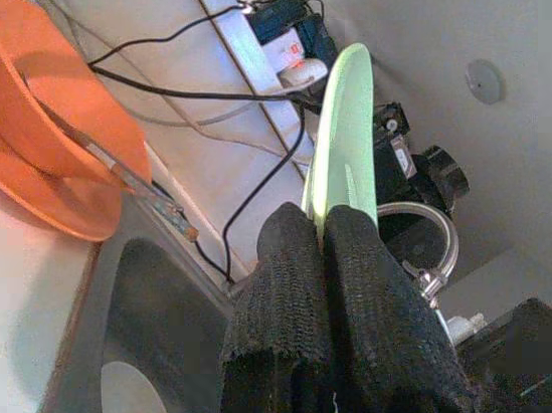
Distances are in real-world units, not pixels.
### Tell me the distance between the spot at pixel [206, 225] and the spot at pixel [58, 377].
Close to 40.6 cm.

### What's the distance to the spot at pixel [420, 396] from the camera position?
I'd estimate 5.4 cm.

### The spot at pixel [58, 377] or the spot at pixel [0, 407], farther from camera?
The spot at pixel [58, 377] is further away.

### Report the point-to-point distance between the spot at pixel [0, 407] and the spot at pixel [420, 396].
Roughly 20.9 cm in a straight line.

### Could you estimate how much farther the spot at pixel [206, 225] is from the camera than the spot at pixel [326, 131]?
by 52.3 cm

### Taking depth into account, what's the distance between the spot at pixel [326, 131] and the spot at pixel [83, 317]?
Estimated: 25.1 cm.

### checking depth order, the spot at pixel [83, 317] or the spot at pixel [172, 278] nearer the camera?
The spot at pixel [83, 317] sits closer.

